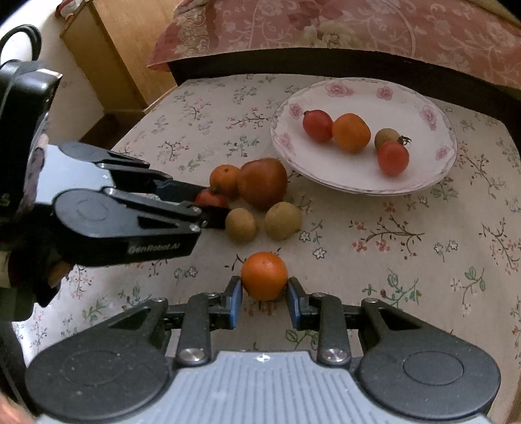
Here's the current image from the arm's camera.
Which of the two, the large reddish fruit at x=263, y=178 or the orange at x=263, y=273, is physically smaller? orange
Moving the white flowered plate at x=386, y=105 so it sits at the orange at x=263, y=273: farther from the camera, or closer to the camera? closer
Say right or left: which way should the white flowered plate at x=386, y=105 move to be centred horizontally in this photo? left
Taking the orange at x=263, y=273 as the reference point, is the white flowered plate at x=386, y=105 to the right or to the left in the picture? right
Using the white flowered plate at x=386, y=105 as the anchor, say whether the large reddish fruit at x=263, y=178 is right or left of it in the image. left
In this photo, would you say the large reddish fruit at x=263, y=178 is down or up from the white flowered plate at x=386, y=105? down
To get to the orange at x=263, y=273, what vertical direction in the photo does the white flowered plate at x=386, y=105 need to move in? down
